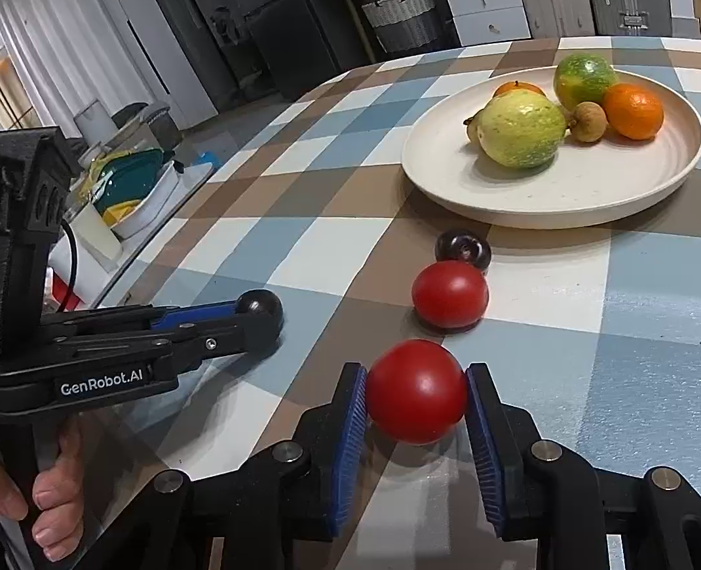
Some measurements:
depth of the red tomato located at x=416, y=399: 11.1 centimetres
the cream plate located at x=624, y=204 observed depth: 15.1 centimetres
depth separation point x=390, y=462 to point x=177, y=2: 225.6 centimetres
point x=206, y=119 distance from lens: 330.1 centimetres
farther from camera (point x=666, y=119 vs point x=388, y=112): Point x=388, y=112
